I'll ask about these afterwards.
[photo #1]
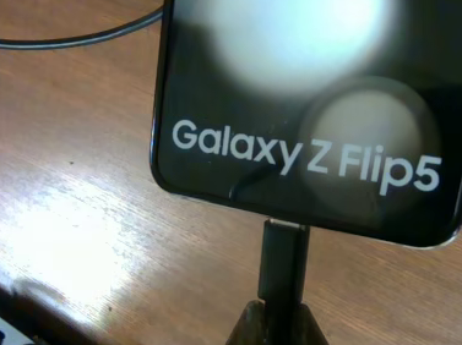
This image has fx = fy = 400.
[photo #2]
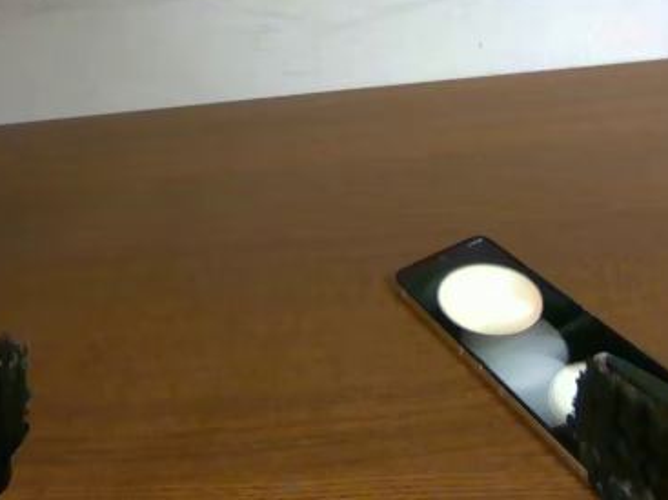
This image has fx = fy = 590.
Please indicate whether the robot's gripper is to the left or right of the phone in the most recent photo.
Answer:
left
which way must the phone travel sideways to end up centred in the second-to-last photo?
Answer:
left
